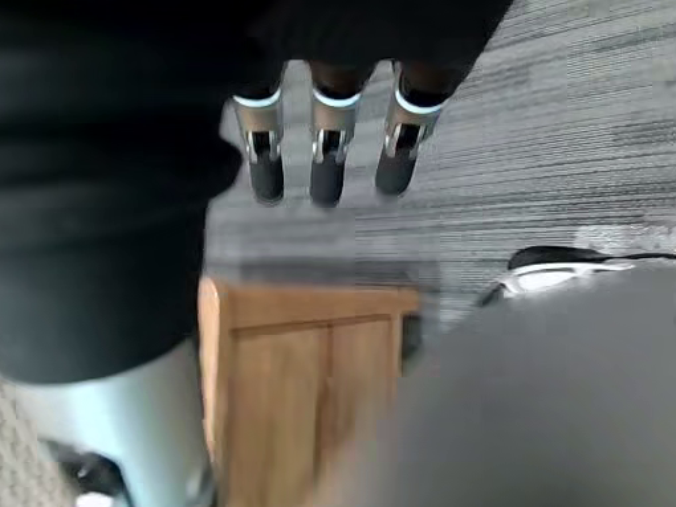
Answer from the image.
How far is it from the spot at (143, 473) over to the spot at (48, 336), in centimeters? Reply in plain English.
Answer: The spot at (48, 336) lies at a distance from the spot at (143, 473) of about 4.5 cm.
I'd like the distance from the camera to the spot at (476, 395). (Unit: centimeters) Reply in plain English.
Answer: The spot at (476, 395) is at a depth of 11.5 cm.
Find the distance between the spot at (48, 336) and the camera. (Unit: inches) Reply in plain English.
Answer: The estimated depth of the spot at (48, 336) from the camera is 2.3 in.
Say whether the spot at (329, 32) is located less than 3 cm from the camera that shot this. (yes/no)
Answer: No
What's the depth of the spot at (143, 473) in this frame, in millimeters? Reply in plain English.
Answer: The spot at (143, 473) is at a depth of 84 mm.
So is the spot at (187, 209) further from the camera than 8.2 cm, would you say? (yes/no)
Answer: No
